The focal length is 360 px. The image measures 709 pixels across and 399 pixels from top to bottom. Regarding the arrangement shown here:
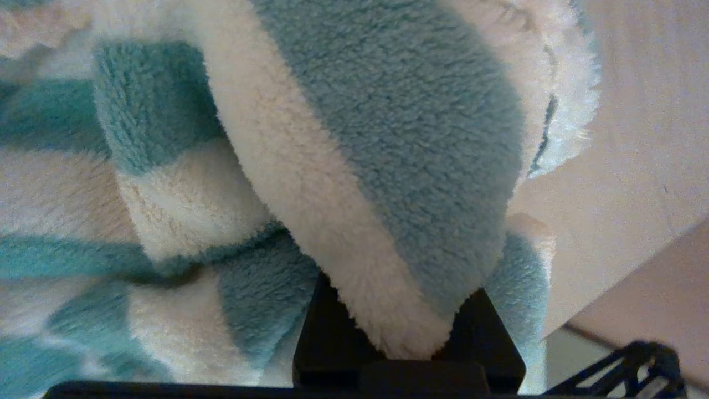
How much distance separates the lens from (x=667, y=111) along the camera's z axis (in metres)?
0.25

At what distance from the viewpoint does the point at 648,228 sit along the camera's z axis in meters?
0.27

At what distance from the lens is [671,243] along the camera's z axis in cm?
28.5

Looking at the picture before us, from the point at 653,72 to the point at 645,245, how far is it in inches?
4.94

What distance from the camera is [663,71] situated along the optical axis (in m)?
0.25

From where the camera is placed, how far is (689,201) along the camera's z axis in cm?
28.0

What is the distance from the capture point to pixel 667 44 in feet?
0.80

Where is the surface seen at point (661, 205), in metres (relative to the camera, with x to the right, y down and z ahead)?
(0.230, 0.002, 0.269)

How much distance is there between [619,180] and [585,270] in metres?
0.07

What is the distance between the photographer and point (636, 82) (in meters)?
0.24

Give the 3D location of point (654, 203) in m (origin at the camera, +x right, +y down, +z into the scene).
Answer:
(0.222, 0.000, 0.266)

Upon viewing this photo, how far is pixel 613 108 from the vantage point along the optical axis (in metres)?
0.23

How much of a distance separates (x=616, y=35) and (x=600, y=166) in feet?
0.27

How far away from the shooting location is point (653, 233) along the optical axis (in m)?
0.27

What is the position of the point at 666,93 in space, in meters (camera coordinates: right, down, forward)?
(0.218, -0.077, 0.251)
